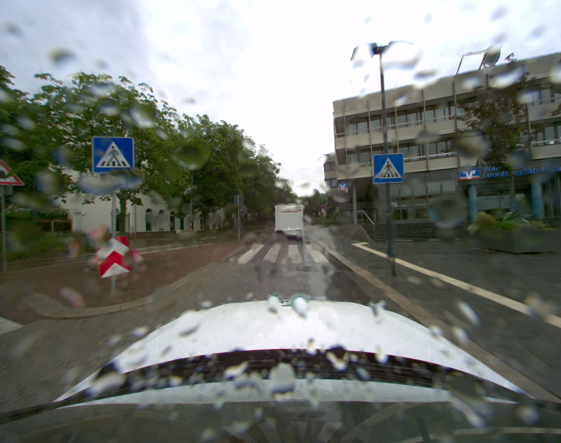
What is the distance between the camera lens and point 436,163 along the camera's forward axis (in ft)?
65.1

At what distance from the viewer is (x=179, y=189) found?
716 inches

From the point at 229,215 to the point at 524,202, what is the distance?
36.1 metres

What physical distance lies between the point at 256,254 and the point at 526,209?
2145 centimetres

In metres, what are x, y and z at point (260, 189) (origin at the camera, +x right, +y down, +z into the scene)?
(-3.03, -4.79, 32.49)

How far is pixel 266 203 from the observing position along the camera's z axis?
34.1 m

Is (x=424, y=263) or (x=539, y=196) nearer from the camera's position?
(x=424, y=263)

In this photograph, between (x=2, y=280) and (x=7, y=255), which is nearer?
(x=2, y=280)

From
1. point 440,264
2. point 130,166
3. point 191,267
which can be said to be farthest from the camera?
point 191,267

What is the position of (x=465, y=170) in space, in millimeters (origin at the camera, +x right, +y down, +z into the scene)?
(13971, -3782, 15730)

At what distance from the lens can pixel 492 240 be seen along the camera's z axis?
7.43m

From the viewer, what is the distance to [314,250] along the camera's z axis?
1038cm

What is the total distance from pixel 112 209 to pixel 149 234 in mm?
21924

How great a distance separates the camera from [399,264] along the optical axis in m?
6.27

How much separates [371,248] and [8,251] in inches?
658

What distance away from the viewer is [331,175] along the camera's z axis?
43813 mm

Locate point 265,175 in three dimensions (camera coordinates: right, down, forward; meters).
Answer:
(-2.04, -5.92, 27.68)

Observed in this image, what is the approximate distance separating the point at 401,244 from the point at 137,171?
35.8 ft

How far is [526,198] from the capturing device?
51.1 ft

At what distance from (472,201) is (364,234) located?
1092 centimetres

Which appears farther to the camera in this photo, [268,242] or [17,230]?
[17,230]

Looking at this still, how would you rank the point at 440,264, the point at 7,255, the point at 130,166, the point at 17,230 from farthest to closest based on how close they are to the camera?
1. the point at 17,230
2. the point at 7,255
3. the point at 440,264
4. the point at 130,166

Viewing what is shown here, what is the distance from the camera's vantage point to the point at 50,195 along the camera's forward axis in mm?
13530
